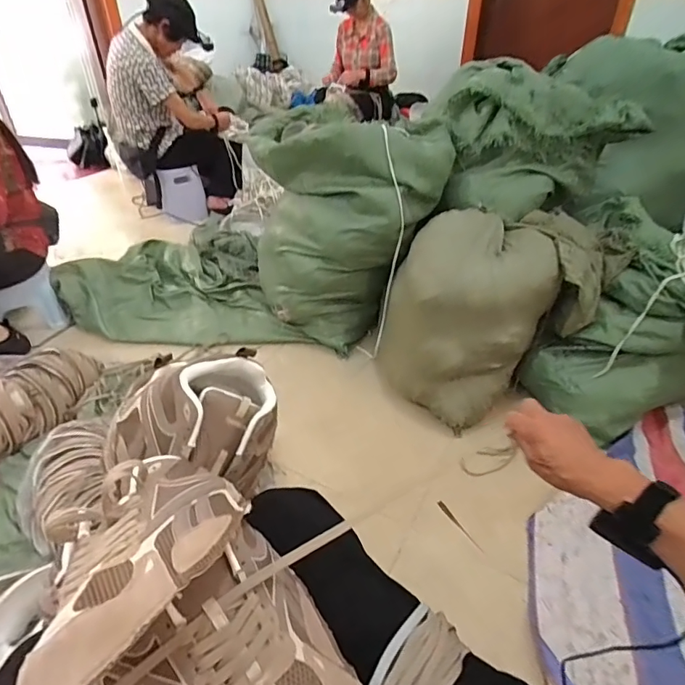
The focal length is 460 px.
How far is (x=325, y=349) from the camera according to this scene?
57.82 inches

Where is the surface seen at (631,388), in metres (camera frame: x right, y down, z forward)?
(0.672, 0.107, 1.073)

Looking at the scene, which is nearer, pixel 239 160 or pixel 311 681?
pixel 311 681

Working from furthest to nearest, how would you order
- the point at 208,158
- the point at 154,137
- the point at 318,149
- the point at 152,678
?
the point at 208,158, the point at 154,137, the point at 318,149, the point at 152,678

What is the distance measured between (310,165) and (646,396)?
3.321 ft

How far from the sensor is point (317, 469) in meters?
1.109

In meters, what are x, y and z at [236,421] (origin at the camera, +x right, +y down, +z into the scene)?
(-0.122, 0.090, 0.528)

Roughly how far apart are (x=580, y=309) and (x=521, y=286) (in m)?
0.178

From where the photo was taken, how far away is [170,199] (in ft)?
7.343

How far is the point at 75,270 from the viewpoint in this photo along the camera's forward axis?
1570 mm

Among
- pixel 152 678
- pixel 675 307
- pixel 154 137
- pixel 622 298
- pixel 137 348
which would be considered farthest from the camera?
pixel 154 137

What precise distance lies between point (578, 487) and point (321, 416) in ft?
2.357

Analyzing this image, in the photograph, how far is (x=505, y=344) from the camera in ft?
3.605

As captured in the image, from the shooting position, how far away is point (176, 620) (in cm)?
35.0

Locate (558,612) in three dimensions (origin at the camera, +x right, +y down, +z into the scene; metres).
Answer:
(0.394, 0.492, 0.843)

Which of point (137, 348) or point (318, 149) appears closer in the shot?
point (318, 149)

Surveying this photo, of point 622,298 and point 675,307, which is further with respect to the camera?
point 622,298

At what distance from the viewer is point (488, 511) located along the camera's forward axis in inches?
39.56

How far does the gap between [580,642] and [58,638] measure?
2.874 ft

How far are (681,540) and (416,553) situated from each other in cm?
62.3

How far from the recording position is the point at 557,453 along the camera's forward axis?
19.75 inches

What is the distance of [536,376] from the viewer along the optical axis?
118.7cm

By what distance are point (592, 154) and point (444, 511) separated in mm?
1372
